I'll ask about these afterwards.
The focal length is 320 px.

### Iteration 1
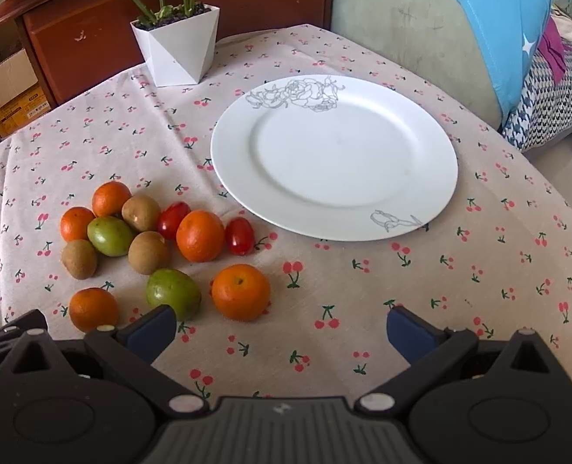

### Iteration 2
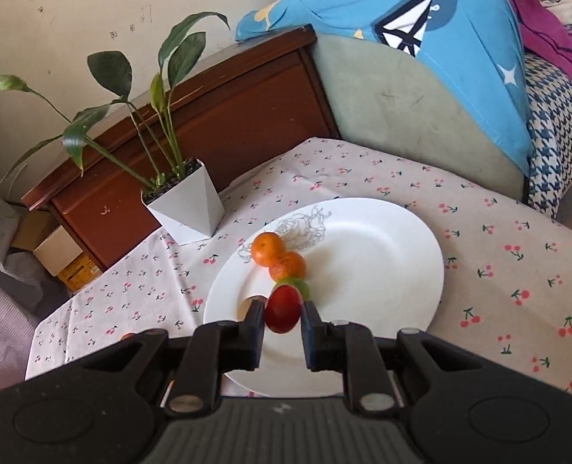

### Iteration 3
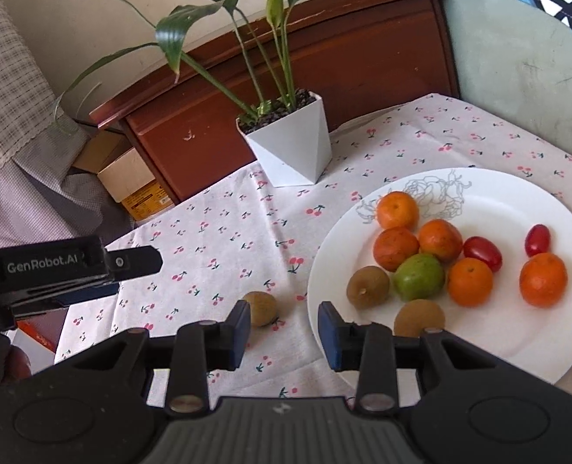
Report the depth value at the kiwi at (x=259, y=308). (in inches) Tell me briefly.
It's about 8.9 inches away.
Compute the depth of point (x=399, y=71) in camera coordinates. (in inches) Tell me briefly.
Roughly 15.0 inches.
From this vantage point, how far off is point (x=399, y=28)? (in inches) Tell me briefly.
It's about 13.4 inches away.
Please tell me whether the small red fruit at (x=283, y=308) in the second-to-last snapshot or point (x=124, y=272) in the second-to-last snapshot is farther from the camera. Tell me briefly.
Point (x=124, y=272) in the second-to-last snapshot is the farther one.
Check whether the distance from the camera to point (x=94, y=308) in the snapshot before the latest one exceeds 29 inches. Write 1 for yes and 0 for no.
0
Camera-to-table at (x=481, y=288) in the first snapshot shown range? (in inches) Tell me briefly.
Close to 7.8 inches.
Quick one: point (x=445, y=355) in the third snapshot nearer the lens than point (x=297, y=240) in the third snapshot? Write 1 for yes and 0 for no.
1
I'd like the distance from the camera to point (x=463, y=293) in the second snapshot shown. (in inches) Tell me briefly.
Approximately 8.2 inches.
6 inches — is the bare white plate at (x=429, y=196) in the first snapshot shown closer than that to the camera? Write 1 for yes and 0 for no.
0
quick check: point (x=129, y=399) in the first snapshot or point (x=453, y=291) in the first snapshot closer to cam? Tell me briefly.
Point (x=129, y=399) in the first snapshot.
